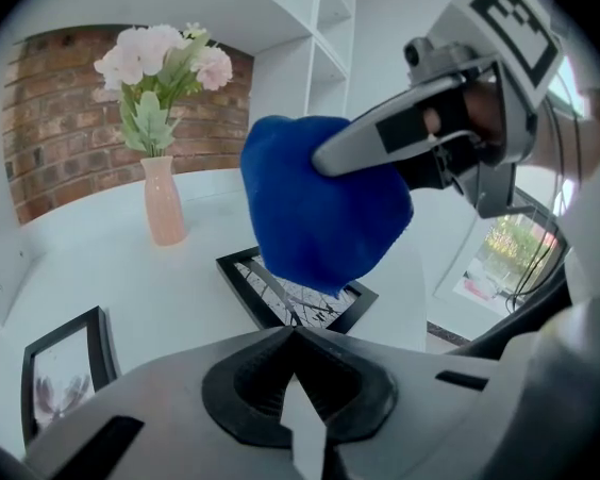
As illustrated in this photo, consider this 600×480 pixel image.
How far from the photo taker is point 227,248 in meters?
0.223

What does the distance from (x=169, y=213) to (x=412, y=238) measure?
0.499 m

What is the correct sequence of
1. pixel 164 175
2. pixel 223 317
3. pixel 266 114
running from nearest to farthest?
pixel 223 317, pixel 164 175, pixel 266 114

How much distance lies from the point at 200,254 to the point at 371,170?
0.228m

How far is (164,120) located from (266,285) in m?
0.204

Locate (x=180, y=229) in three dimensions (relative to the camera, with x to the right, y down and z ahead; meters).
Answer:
(-0.190, -0.019, 0.217)

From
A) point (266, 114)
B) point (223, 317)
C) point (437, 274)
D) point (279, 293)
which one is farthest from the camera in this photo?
point (437, 274)

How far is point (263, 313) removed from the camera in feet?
0.408

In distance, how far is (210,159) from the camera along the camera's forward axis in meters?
0.496

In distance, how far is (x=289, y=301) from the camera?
143 millimetres

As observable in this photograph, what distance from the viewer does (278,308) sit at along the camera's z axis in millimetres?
134

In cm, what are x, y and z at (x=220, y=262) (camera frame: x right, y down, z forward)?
(-9.1, 2.5, 17.1)

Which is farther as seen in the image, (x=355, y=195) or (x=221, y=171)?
(x=221, y=171)

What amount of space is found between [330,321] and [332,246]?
0.216 feet

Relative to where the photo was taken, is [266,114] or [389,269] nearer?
[389,269]

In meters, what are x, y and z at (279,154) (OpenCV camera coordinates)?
(-0.016, -0.070, 0.123)

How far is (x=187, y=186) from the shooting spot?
1.316 ft

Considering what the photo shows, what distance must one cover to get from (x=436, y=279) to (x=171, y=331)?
100.3 centimetres

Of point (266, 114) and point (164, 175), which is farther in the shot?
point (266, 114)

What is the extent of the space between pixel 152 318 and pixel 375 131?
23.9 centimetres

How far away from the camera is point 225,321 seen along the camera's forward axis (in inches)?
4.75

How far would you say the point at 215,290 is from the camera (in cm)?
15.0

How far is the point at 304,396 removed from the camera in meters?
0.080
